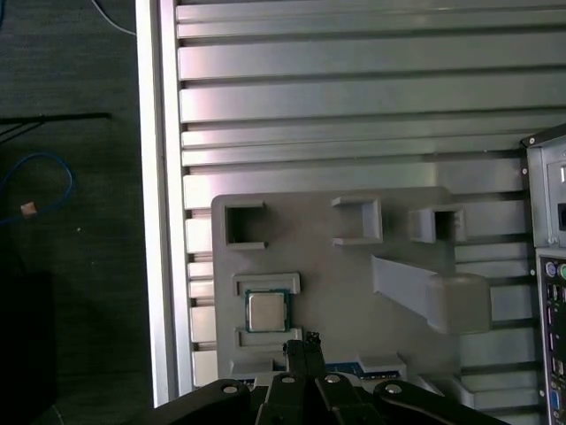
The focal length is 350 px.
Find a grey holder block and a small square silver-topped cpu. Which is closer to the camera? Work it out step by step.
Grey holder block: pixel (453, 301), depth ≈ 17.5 cm
Small square silver-topped cpu: pixel (266, 314), depth ≈ 29.8 cm
Comparison: 17.5 < 29.8
Closer to the camera: grey holder block
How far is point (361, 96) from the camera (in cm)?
32.7
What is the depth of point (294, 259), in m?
0.31
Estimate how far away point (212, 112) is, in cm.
32.4
